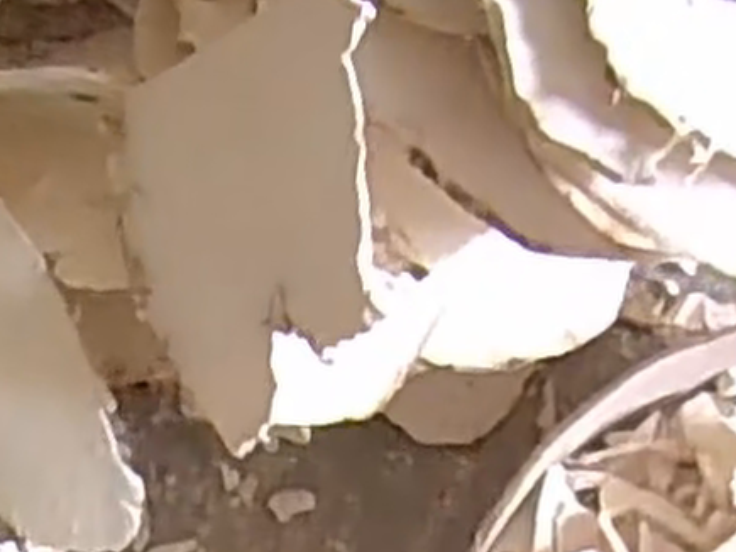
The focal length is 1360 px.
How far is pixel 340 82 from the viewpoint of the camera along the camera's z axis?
324 millimetres

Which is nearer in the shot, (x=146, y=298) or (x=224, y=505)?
(x=146, y=298)

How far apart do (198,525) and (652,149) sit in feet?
0.64

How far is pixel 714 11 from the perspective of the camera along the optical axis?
1.066 feet

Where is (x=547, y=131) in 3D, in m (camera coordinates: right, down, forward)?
(0.041, -0.033, 0.314)

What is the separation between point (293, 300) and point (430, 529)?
0.12 m

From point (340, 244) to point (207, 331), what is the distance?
50 millimetres

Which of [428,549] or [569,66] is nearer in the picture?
[569,66]

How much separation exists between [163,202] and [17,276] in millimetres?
58

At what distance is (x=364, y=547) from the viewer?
426 mm

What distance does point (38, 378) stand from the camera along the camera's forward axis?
1.287 feet

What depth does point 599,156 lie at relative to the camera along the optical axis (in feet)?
1.03

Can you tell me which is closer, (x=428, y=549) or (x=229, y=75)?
(x=229, y=75)

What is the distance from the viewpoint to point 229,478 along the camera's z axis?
1.430ft

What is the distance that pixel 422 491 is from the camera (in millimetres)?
440

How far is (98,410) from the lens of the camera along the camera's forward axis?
0.39 meters

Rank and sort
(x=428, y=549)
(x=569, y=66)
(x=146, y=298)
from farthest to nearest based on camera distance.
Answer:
(x=428, y=549) > (x=146, y=298) > (x=569, y=66)

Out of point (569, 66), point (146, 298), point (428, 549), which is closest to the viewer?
point (569, 66)

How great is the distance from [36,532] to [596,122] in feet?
0.67

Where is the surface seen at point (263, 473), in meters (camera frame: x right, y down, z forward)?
(-0.034, 0.063, 0.438)

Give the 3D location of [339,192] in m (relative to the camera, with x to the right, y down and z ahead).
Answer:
(-0.007, -0.020, 0.330)

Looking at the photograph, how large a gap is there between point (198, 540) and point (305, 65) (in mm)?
168

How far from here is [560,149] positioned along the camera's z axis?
317 millimetres
